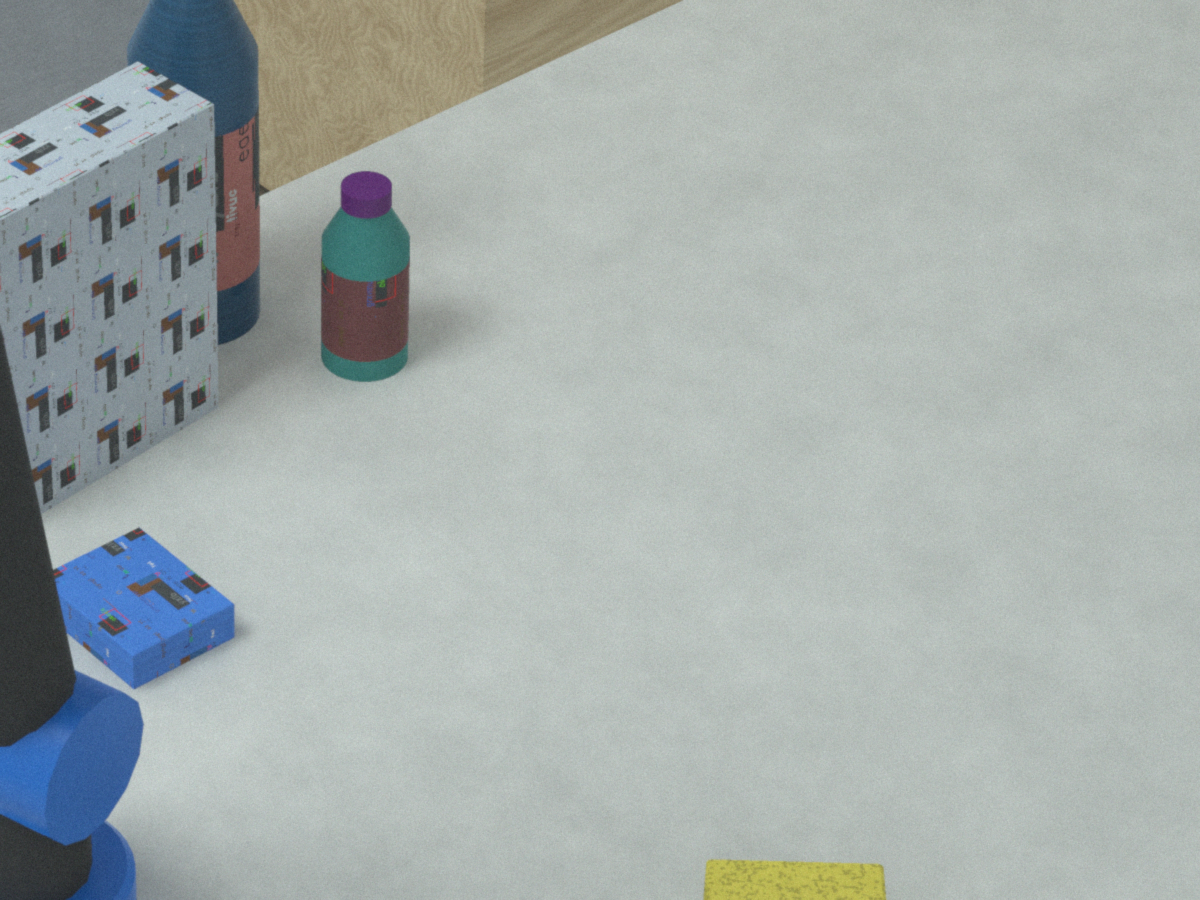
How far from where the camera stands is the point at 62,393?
7.944 feet

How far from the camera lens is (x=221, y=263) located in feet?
8.382

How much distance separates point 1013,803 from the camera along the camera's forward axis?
7.547ft

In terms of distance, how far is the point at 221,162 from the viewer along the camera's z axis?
2.511 metres

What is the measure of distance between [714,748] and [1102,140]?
2.156 ft

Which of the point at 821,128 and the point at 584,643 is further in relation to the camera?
the point at 821,128

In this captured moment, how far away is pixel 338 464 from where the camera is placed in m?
2.505

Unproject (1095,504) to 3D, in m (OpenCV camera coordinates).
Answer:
(0.287, 0.032, 2.505)

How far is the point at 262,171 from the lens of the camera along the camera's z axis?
3841mm

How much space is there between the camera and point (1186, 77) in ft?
9.413

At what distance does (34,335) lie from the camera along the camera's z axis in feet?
7.806

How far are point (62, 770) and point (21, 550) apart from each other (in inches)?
5.37

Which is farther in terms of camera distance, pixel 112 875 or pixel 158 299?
pixel 158 299

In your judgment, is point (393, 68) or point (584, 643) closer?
point (584, 643)

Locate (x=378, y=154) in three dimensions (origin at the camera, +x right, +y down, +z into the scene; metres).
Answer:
(-0.141, -0.189, 2.757)

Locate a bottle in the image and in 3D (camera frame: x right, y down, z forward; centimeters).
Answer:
(365, 283), at (-13.7, -9.7, 252.3)

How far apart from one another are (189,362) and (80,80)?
5.008ft

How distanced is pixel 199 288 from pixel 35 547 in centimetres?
48.7
